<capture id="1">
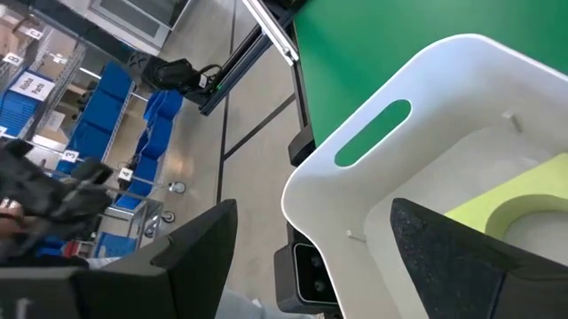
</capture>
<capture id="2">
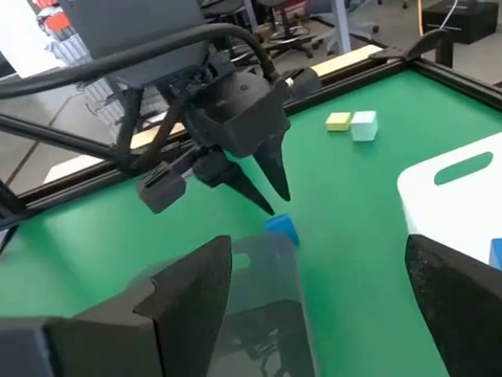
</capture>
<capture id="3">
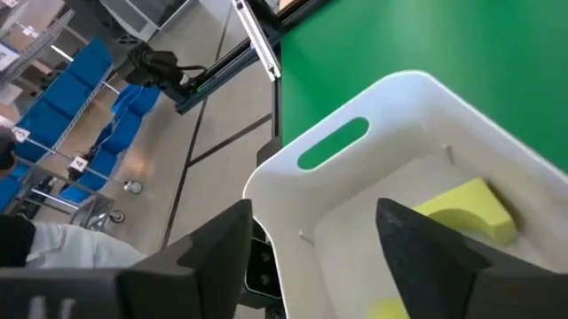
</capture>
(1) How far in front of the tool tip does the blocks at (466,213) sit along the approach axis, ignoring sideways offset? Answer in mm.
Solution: Looks like 40mm.
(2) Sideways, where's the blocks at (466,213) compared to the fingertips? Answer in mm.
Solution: 89mm to the right, roughly.
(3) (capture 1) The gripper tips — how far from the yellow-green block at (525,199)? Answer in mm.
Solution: 108mm away.
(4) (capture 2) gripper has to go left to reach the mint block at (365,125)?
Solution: No.
